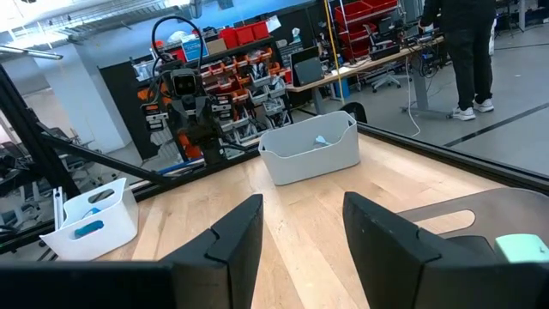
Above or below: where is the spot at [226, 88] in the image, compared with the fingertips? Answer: above
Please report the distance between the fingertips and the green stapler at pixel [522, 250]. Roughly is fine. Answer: around 20 centimeters
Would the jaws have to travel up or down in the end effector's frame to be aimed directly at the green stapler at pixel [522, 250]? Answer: down
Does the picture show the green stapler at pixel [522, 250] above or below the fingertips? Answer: below
